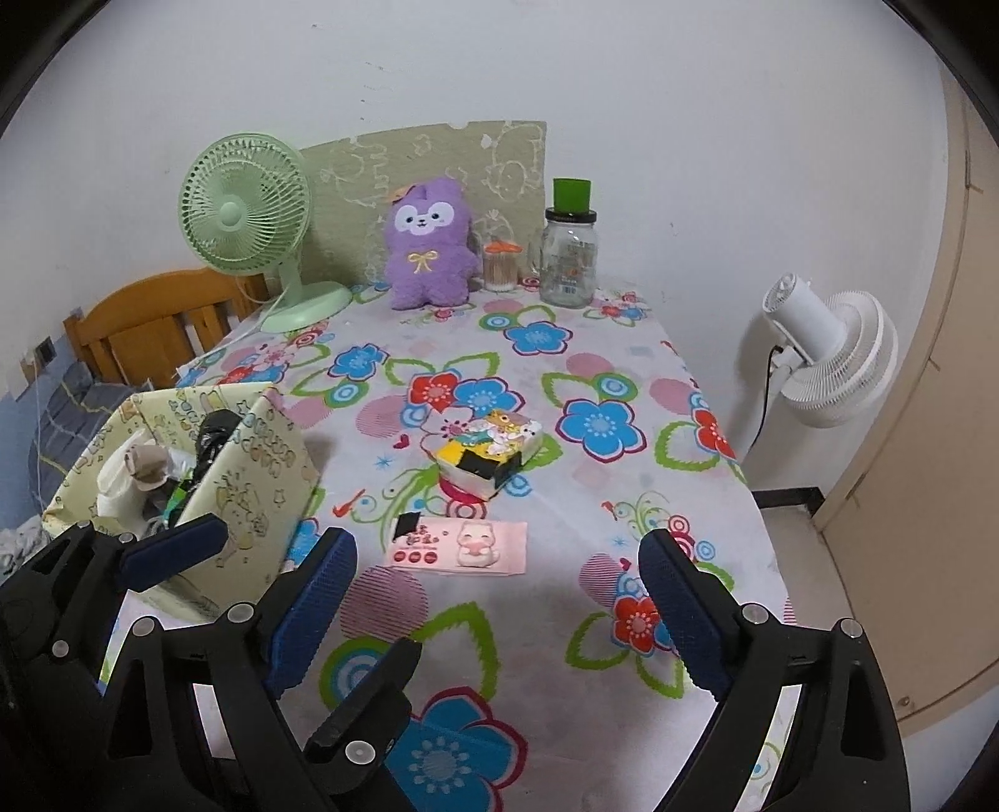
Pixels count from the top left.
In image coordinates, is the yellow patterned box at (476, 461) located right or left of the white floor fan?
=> left
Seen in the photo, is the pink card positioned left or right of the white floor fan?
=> left
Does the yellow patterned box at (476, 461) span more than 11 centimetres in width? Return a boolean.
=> false
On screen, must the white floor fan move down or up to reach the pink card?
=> down
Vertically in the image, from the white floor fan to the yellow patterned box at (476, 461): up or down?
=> down
